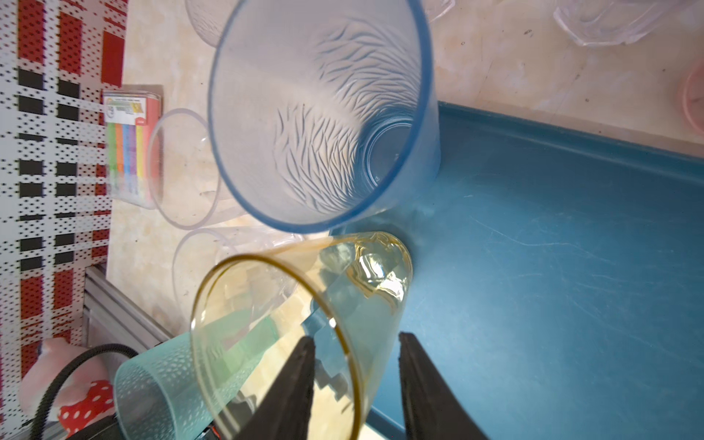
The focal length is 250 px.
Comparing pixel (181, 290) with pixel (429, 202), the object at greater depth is pixel (181, 290).
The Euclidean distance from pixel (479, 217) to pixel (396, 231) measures 6.4 centimetres.
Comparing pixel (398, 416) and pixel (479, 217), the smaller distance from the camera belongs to pixel (479, 217).
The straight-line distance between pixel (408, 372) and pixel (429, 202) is 14.2 centimetres.
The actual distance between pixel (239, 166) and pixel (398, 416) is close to 24.8 centimetres.
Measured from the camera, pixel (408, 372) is 8.0 centimetres away.
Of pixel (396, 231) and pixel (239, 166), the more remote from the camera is pixel (396, 231).
